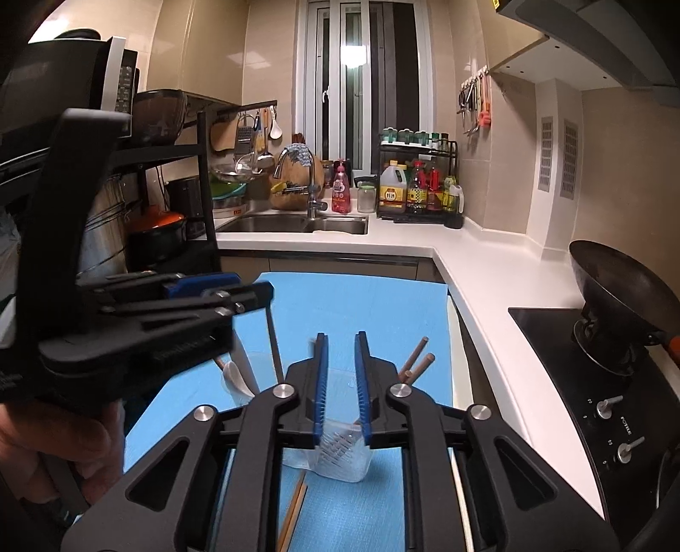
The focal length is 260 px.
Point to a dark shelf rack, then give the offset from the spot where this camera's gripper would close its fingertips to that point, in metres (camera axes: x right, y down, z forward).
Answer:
(170, 152), offset (-0.493, -0.401, 0.448)

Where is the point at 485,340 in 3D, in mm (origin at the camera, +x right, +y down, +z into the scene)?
(258, 111, 401)

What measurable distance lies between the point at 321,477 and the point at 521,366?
34.4cm

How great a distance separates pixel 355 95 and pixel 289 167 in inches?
24.17

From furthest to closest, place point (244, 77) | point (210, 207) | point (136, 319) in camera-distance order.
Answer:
point (244, 77), point (210, 207), point (136, 319)

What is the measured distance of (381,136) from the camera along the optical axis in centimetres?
111.7

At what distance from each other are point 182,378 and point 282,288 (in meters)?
0.365

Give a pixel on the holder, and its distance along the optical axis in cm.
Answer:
[335, 450], 21.6 cm

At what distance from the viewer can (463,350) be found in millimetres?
460

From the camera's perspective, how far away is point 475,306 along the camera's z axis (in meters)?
0.504

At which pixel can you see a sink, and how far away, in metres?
[293, 224], 1.211 metres

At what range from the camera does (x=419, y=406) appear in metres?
0.069

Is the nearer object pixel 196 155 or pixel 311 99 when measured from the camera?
pixel 196 155

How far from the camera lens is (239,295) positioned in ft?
0.485

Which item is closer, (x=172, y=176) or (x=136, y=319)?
(x=136, y=319)

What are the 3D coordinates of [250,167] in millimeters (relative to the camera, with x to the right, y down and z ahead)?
(-472, -584, 1243)

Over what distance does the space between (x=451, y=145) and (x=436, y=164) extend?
0.428 feet

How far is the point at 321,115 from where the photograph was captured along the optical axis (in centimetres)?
129.1

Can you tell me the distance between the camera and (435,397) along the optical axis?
359mm

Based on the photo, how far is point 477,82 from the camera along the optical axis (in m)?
0.722
